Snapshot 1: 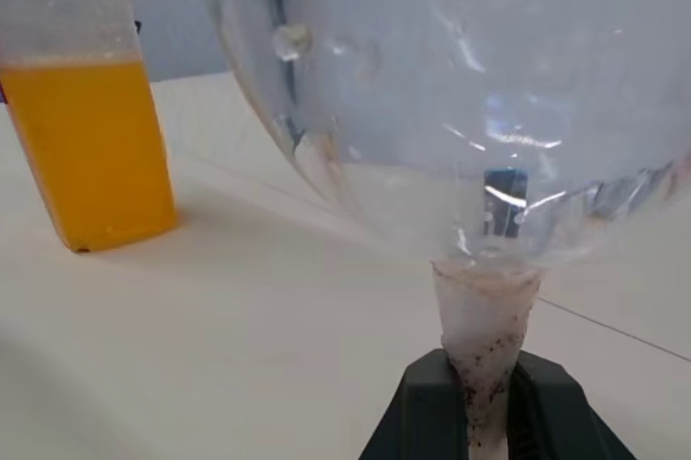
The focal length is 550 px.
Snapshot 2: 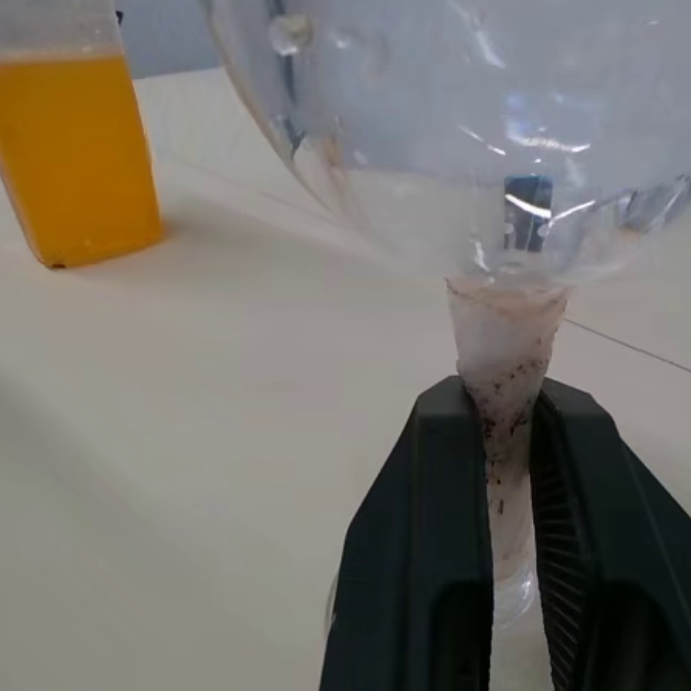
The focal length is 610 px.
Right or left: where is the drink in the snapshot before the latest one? left
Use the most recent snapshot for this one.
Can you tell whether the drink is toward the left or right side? left
